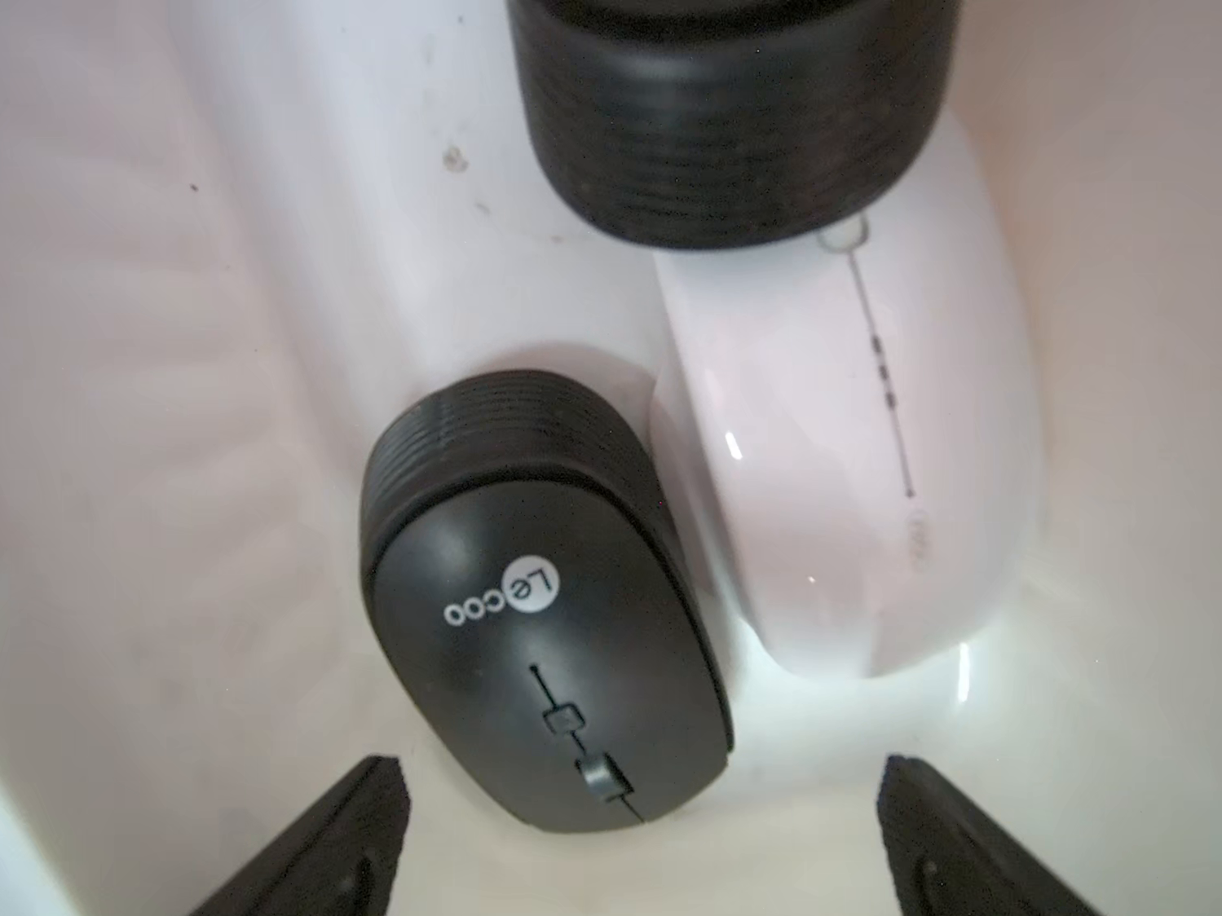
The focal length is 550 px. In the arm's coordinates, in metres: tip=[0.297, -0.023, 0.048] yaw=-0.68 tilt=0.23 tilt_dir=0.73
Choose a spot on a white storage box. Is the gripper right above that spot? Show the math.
White storage box: pixel (23, 424)
Where the gripper would land: (638, 741)
Gap right in the picture ≈ -0.080 m
Gap up in the picture ≈ 0.062 m
Picture right, in the arm's axes = (cos(yaw), sin(yaw)) = (cos(-0.68), sin(-0.68)) = (0.778, -0.629)
Picture up, in the arm's axes = (-sin(yaw), cos(yaw)) = (0.629, 0.778)
Move = gap right · picture right + gap up · picture up = -0.080 · (0.778, -0.629) + 0.062 · (0.629, 0.778) = (-0.023, 0.099) m
New position = tip + move = (0.297, -0.023) + (-0.023, 0.099) = (0.274, 0.076) m
Distance to move = √((-0.023)² + 0.099²) = 0.102 m
Lined up (within 0.02 m)? 0.102 ≥ 0.02, so no
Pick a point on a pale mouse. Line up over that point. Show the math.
Pale mouse: pixel (853, 473)
Where the gripper would land: (638, 741)
Gap right in the picture ≈ 0.035 m
Gap up in the picture ≈ 0.051 m
Picture right, in the arm's axes = (cos(yaw), sin(yaw)) = (cos(-0.68), sin(-0.68)) = (0.778, -0.629)
Picture up, in the arm's axes = (-sin(yaw), cos(yaw)) = (0.629, 0.778)
Move = gap right · picture right + gap up · picture up = 0.035 · (0.778, -0.629) + 0.051 · (0.629, 0.778) = (0.059, 0.018) m
New position = tip + move = (0.297, -0.023) + (0.059, 0.018) = (0.356, -0.005) m
Distance to move = √(0.059² + 0.018²) = 0.062 m
Lined up before moving (within 0.02 m)? 0.062 ≥ 0.02, so no
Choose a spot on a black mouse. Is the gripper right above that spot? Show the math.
Black mouse: pixel (539, 645)
Where the gripper would land: (638, 741)
Gap right in the picture ≈ -0.017 m
Gap up in the picture ≈ 0.023 m
Picture right, in the arm's axes = (cos(yaw), sin(yaw)) = (cos(-0.68), sin(-0.68)) = (0.778, -0.629)
Picture up, in the arm's axes = (-sin(yaw), cos(yaw)) = (0.629, 0.778)
Move = gap right · picture right + gap up · picture up = -0.017 · (0.778, -0.629) + 0.023 · (0.629, 0.778) = (0.001, 0.029) m
New position = tip + move = (0.297, -0.023) + (0.001, 0.029) = (0.298, 0.006) m
Distance to move = √(0.001² + 0.029²) = 0.029 m
Lined up (within 0.02 m)? 0.029 ≥ 0.02, so no
